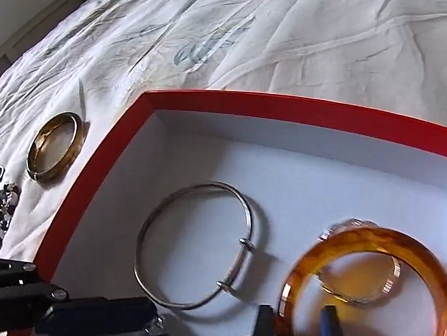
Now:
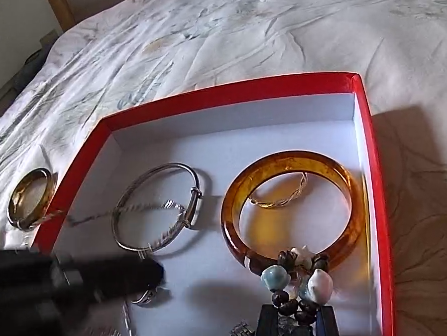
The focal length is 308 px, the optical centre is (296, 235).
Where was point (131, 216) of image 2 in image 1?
[158, 238]
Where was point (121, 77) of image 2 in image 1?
[190, 15]
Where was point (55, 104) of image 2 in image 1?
[111, 27]
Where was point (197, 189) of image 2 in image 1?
[249, 241]
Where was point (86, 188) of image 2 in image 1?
[109, 180]
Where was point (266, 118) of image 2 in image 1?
[364, 160]
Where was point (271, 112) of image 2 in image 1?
[373, 155]
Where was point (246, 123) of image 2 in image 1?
[335, 156]
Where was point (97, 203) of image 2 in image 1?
[122, 198]
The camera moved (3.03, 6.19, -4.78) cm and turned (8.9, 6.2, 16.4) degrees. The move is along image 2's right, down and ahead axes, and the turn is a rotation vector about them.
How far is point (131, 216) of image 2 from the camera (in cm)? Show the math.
In image 1: (158, 238)
Lens distortion: too large to triangulate
Depth ≈ 19.1 cm
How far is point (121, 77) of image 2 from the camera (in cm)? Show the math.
In image 1: (190, 15)
Lens distortion: too large to triangulate
Depth ≈ 36.9 cm
